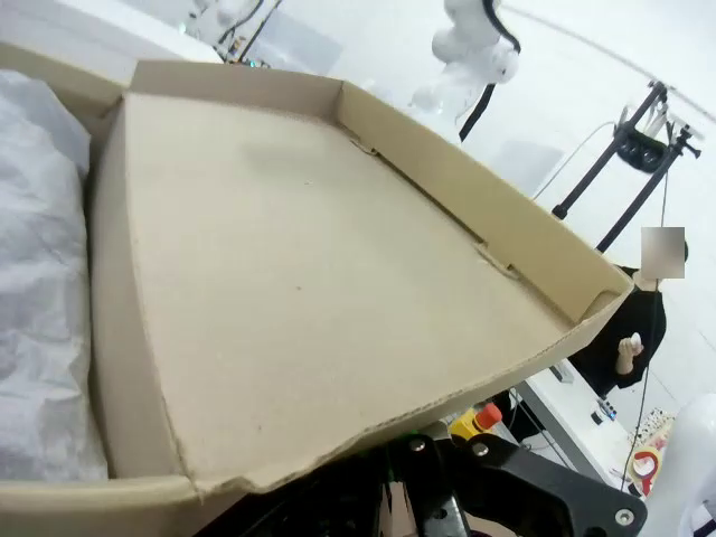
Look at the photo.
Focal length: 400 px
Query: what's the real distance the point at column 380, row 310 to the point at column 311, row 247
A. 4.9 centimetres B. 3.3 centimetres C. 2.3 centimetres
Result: A
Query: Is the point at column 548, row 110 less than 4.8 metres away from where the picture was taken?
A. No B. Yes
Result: B
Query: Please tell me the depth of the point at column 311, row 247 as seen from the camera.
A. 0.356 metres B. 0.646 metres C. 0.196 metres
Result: C
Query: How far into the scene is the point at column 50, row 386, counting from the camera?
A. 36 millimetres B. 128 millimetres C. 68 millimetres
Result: B
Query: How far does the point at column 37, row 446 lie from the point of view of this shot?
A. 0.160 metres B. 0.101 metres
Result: B
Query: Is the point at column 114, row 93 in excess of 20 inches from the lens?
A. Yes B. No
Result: B
